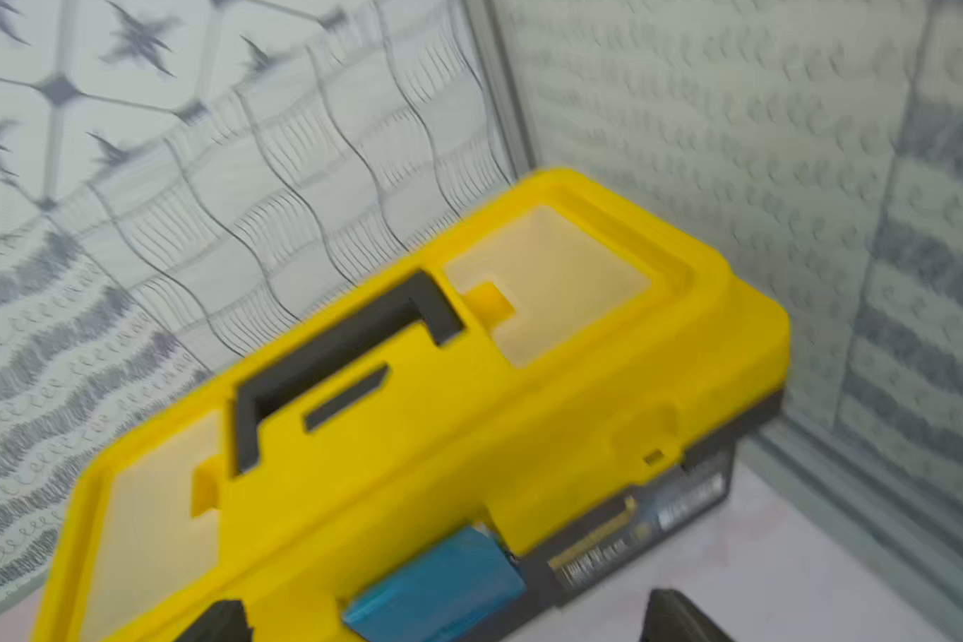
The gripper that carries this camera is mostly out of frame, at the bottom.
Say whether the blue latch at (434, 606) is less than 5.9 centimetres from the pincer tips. Nope.
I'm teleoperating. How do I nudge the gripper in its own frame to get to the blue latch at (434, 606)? Left: 0.4 centimetres / down: 9.2 centimetres / forward: 7.1 centimetres.
